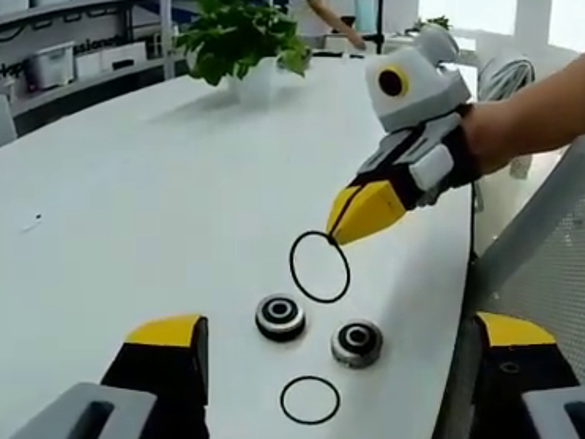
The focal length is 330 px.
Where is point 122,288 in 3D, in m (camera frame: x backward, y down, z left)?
(-0.333, 0.081, 0.191)

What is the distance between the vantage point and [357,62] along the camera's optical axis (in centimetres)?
143.5

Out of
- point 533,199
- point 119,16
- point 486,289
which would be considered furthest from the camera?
point 119,16

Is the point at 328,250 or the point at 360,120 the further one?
the point at 360,120

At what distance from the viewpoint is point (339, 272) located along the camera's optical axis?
347 millimetres

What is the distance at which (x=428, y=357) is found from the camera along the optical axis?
0.822ft

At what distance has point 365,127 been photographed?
69.1cm

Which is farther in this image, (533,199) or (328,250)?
(328,250)

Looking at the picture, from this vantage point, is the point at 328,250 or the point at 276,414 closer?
the point at 276,414

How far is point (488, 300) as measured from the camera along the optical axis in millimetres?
297

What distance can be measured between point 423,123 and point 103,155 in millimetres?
652

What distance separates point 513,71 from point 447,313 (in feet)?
3.257

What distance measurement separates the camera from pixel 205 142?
2.152 ft

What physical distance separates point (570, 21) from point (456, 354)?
18.717 ft

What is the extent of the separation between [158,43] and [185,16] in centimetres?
51.2

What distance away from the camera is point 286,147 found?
2.030 feet

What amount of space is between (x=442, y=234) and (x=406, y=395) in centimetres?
22.2

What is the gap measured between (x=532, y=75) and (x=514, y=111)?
911 millimetres

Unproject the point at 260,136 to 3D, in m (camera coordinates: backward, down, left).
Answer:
(-0.670, -0.167, 0.067)

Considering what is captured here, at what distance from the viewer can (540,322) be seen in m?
0.206

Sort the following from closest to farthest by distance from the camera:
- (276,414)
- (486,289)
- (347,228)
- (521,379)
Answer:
(521,379) < (347,228) < (276,414) < (486,289)

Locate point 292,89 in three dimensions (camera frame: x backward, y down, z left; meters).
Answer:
(-0.996, -0.406, 0.008)

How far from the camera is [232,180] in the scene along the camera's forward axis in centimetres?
52.2
